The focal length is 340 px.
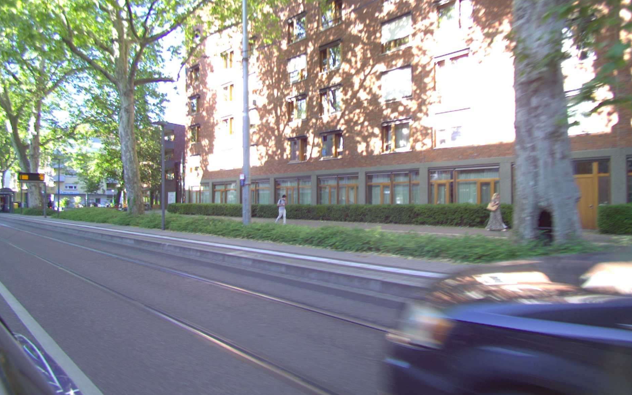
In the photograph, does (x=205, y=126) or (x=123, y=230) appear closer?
(x=123, y=230)

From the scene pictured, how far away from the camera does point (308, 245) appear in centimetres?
903

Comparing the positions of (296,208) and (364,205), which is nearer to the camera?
(364,205)

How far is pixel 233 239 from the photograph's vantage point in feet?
36.2

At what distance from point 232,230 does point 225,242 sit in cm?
118

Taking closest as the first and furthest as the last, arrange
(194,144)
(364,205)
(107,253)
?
(107,253) < (364,205) < (194,144)

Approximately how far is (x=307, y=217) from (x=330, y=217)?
2.00 metres

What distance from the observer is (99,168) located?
42474 millimetres

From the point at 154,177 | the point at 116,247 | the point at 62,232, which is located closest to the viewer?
the point at 116,247

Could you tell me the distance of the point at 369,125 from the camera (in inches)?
842

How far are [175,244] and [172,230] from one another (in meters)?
4.90

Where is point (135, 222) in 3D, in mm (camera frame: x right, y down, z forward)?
(-9185, 1230, 17022)

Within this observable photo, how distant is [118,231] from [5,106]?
96.7ft

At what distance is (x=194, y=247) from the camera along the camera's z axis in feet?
29.5

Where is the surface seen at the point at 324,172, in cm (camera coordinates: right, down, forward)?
(59, -173, 2379)

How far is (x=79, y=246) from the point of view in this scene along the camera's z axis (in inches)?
477

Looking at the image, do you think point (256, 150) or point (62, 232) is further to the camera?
point (256, 150)

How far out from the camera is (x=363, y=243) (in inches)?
315

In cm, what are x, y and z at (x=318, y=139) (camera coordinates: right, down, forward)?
(18, -403, 2411)

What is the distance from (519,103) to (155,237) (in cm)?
1133

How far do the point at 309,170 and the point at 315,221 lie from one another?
169 inches

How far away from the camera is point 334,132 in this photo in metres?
23.1

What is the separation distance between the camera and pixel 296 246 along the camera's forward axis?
9.18 meters
